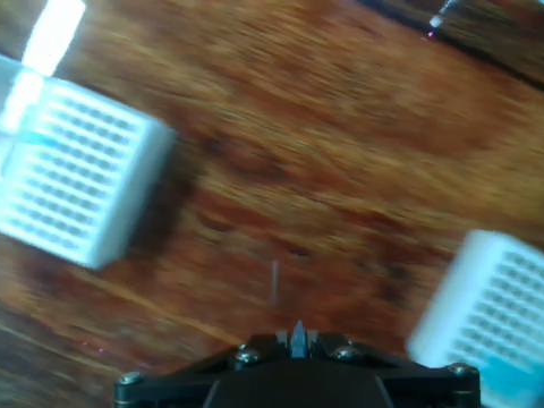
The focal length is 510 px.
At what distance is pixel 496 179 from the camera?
0.42 meters

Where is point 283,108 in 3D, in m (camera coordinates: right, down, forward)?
(0.010, -0.080, 0.427)

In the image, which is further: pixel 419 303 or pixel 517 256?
pixel 419 303

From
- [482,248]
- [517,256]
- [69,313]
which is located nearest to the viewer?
[517,256]

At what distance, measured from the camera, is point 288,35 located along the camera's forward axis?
0.42m

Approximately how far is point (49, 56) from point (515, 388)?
450 millimetres

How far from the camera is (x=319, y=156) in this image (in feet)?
1.40

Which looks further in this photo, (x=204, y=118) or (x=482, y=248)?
(x=204, y=118)

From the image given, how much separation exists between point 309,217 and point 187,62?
0.538 feet

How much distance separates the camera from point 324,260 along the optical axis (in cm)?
43.0

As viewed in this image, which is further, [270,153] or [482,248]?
[270,153]

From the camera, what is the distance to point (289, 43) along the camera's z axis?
42.5cm

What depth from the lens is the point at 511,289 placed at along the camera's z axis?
1.197 ft

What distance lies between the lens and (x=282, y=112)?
1.402 feet

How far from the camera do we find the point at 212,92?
431 millimetres

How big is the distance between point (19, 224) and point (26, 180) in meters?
0.03

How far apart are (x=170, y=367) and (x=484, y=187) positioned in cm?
30.4

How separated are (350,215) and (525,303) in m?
0.15

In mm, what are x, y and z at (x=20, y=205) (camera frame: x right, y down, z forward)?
(-182, 1, 387)

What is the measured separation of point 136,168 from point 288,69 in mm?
147

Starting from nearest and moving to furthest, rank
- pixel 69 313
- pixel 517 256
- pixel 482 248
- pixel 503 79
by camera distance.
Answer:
pixel 517 256
pixel 482 248
pixel 503 79
pixel 69 313

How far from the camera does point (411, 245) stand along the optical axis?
42.5 centimetres

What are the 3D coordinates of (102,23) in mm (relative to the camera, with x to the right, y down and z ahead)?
(-140, -150, 435)
